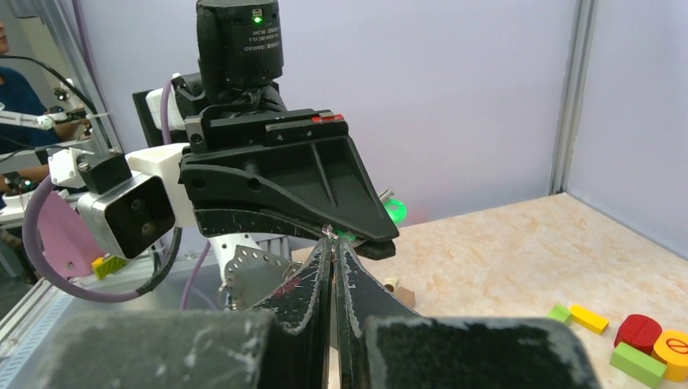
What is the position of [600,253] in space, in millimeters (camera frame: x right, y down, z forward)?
(498, 110, 674)

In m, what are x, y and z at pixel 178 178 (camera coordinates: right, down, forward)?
(-0.102, -0.011, 0.215)

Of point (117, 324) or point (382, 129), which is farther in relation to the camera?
point (382, 129)

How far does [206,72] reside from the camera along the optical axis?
245 mm

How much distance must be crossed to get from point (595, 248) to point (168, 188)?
777 mm

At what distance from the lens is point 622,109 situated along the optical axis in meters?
0.725

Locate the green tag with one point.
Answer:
[394, 212]

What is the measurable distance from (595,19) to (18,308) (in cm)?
137.6

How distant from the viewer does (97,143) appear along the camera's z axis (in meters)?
0.673

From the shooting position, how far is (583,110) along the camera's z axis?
0.819 meters

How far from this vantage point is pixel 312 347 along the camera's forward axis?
43 millimetres

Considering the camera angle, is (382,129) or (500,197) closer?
(382,129)

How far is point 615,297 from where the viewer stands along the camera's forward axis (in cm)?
57.5

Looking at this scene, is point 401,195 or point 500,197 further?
point 500,197

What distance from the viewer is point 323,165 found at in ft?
0.694

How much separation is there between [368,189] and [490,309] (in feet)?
1.627

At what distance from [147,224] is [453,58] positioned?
0.719 metres

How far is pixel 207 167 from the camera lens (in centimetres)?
19.0
